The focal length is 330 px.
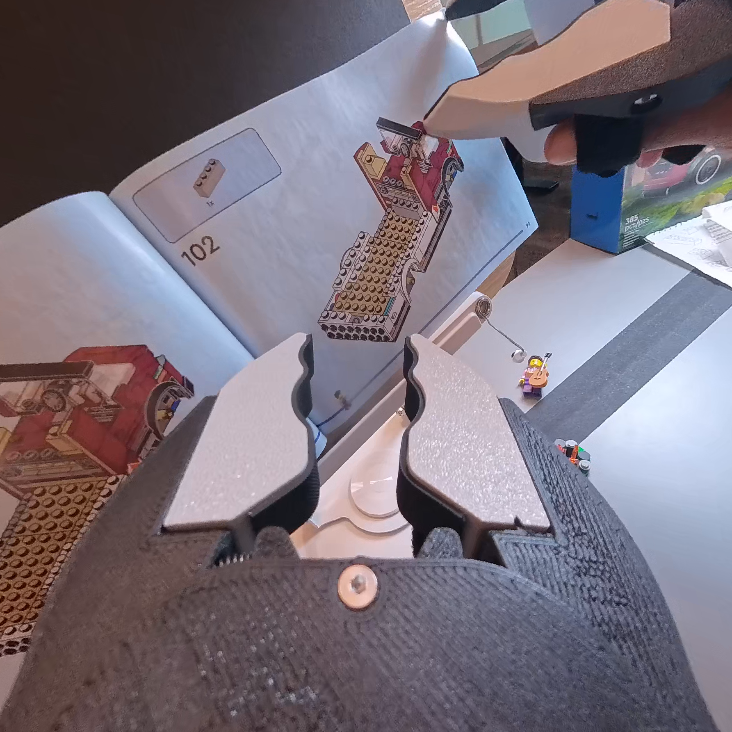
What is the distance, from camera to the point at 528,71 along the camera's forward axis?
0.422 ft

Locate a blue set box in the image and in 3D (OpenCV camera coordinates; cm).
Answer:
(597, 214), at (27.3, -18.0, 39.5)

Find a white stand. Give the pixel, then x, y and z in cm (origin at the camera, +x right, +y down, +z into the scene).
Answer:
(456, 320), at (4.8, -2.4, 17.9)

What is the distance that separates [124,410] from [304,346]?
0.067m

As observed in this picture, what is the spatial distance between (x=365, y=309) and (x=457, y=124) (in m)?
0.095

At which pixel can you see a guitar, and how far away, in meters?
(535, 378), 0.309 meters

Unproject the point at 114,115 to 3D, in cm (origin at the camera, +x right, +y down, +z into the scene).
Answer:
(-8.6, -8.6, 11.0)

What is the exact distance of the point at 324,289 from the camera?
0.144m

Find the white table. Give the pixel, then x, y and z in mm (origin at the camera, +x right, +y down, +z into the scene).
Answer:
(669, 478), at (212, 79, 237)

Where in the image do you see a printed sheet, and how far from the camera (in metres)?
(716,239), 0.328 metres

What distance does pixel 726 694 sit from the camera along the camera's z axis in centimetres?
17.0

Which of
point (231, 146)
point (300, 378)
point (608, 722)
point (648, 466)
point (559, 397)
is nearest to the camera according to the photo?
point (608, 722)

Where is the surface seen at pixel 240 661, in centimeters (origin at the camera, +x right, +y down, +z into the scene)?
(-1.6, 3.8, 4.3)

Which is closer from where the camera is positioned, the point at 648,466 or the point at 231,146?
the point at 231,146

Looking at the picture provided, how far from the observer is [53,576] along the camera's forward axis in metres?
0.117

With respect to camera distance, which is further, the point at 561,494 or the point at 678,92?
the point at 678,92

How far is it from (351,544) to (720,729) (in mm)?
218

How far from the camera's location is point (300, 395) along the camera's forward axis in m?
0.098

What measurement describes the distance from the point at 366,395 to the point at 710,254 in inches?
16.40

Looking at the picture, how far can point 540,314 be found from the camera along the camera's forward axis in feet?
1.252

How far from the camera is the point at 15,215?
10.3cm

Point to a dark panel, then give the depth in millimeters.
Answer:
(137, 73), 111 millimeters

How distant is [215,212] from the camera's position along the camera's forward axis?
121mm
